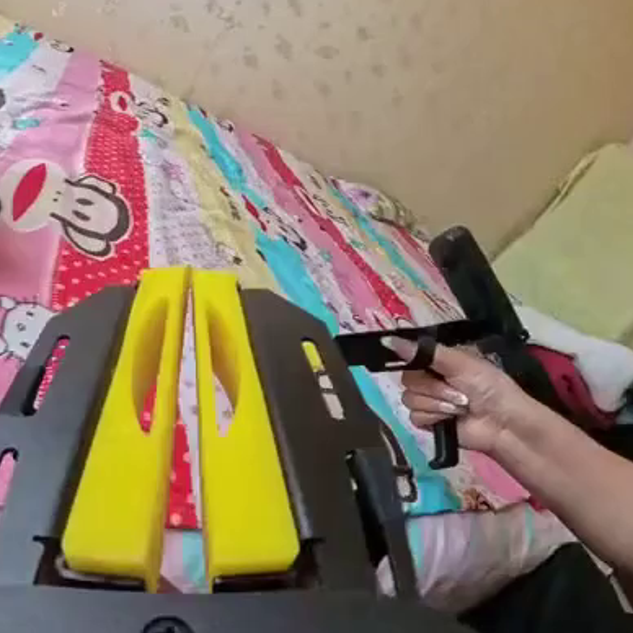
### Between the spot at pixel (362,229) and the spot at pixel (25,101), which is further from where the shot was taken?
The spot at pixel (362,229).

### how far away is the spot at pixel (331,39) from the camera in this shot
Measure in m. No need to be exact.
1.5 m.

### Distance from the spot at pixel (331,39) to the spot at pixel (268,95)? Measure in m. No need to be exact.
0.3 m.

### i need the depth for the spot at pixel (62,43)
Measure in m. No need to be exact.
1.2 m.

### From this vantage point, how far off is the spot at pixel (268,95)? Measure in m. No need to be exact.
1.6 m.

